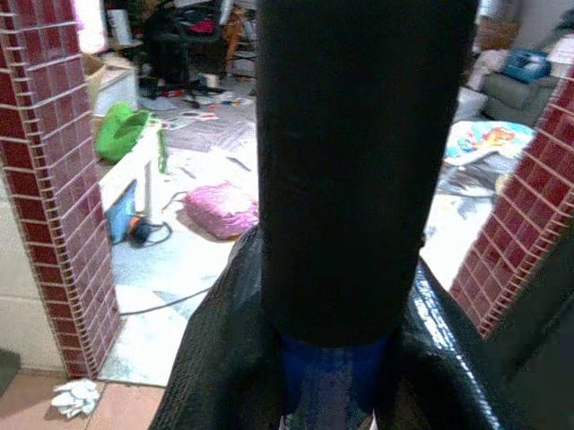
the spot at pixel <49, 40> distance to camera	53.8cm.
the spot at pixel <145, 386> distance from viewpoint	87.7cm.
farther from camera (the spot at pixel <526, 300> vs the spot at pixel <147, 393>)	The spot at pixel <147, 393>.
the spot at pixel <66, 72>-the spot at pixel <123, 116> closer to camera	The spot at pixel <66, 72>.
